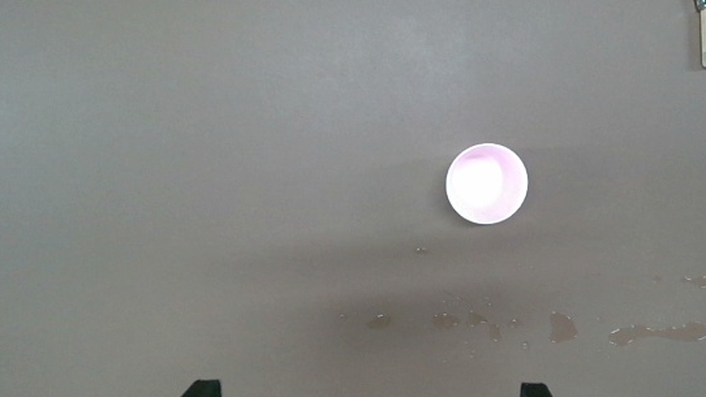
- Measured side to side, is the pink cup seen at (486, 182) larger than 2 inches? Write 1 for yes and 0 for no.
- 1
- What is the distance between the camera and the pink cup seen at (486, 182)?
- 21.7 inches
